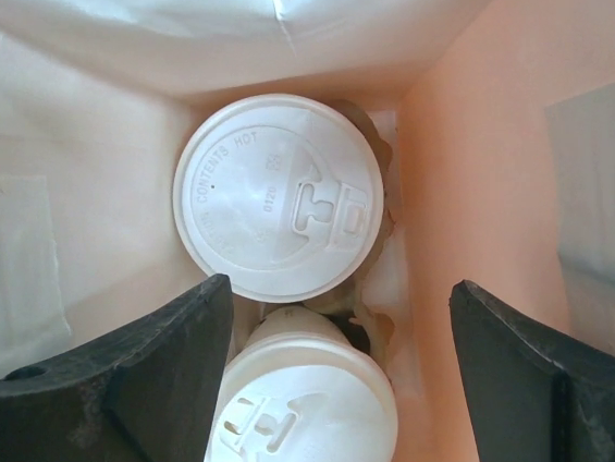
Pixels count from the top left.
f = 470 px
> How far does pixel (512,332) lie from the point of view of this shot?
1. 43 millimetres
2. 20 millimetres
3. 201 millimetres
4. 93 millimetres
4
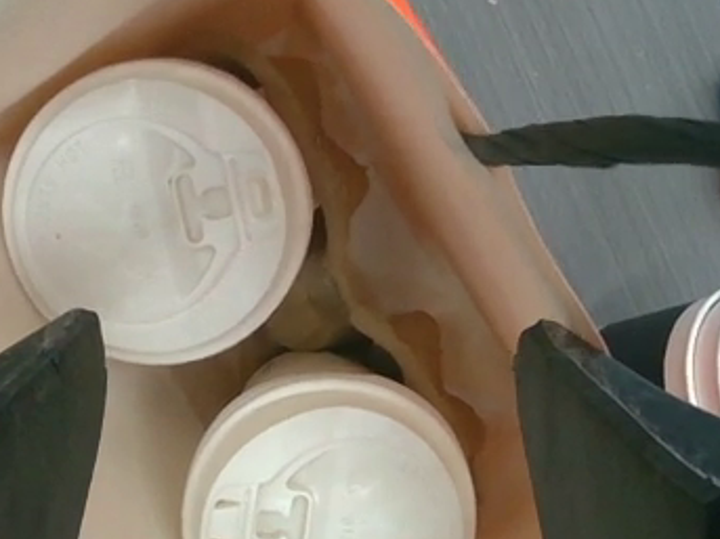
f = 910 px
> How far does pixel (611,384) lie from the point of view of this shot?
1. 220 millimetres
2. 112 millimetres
2
